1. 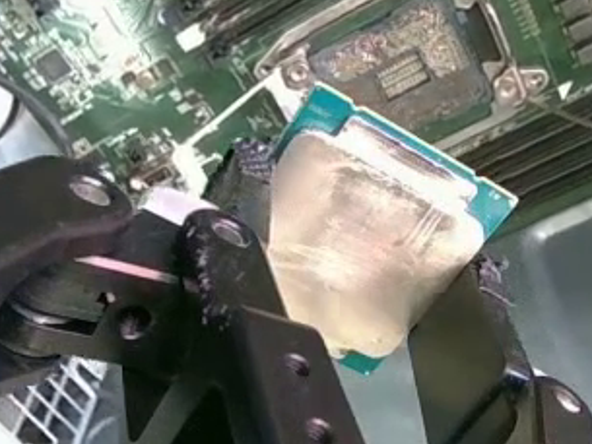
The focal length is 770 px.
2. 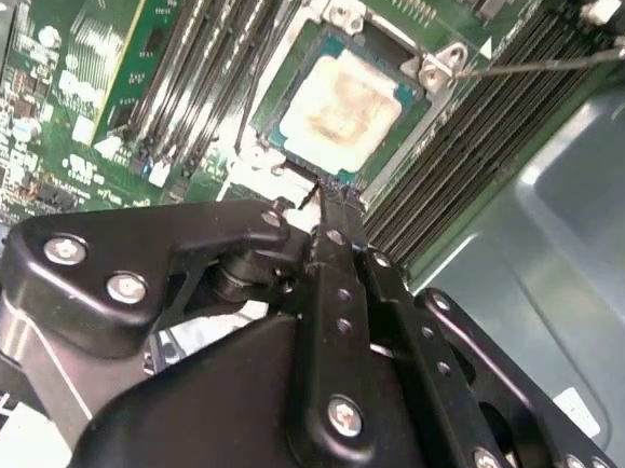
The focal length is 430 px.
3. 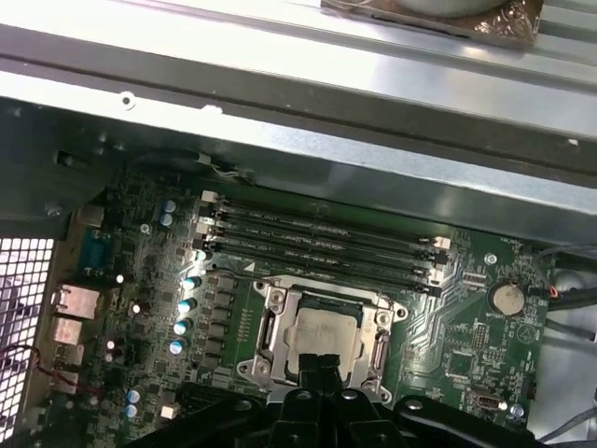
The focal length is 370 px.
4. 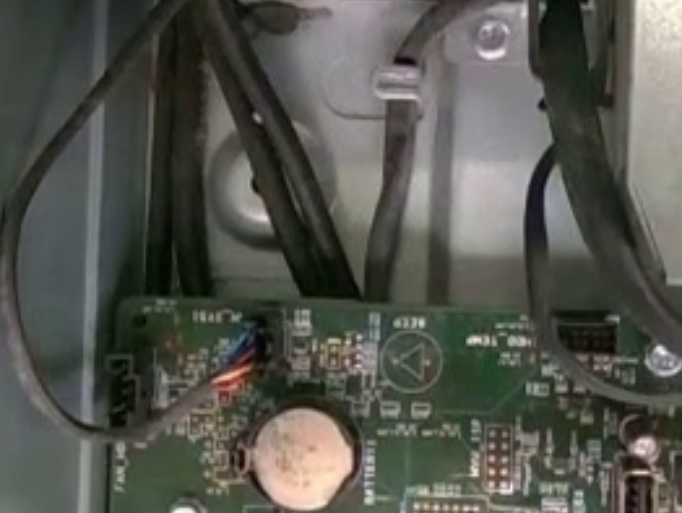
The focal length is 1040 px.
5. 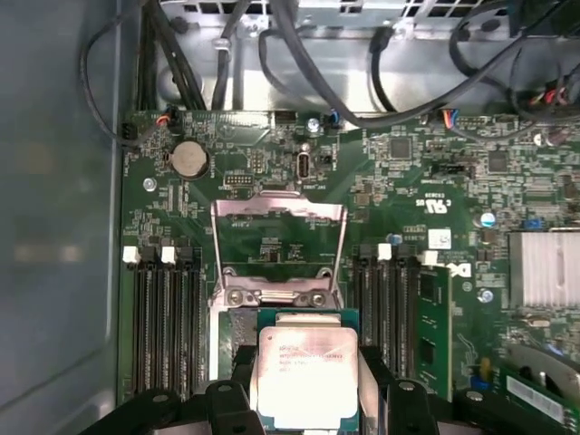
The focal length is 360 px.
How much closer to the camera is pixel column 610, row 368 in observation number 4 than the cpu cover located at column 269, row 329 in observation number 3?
3.6 cm
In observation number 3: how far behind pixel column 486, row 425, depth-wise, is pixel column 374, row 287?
14.5 cm
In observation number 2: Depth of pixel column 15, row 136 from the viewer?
18.6 cm
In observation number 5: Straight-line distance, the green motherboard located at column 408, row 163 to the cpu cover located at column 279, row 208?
8.0 cm
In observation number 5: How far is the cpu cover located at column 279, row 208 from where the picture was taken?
20.7 cm
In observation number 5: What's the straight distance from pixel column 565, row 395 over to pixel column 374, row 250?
10.0 cm
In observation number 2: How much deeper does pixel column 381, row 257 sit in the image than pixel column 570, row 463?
4.9 cm
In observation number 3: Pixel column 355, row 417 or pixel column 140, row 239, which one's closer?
pixel column 355, row 417
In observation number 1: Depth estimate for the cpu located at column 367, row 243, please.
14.7 cm
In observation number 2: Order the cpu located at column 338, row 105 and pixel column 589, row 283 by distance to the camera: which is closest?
pixel column 589, row 283
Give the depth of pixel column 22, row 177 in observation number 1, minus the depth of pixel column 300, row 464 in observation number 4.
-10.6 cm
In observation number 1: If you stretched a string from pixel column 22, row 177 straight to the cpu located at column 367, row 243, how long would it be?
6.8 cm
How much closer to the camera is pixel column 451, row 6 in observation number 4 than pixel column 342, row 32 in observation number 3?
7.4 cm
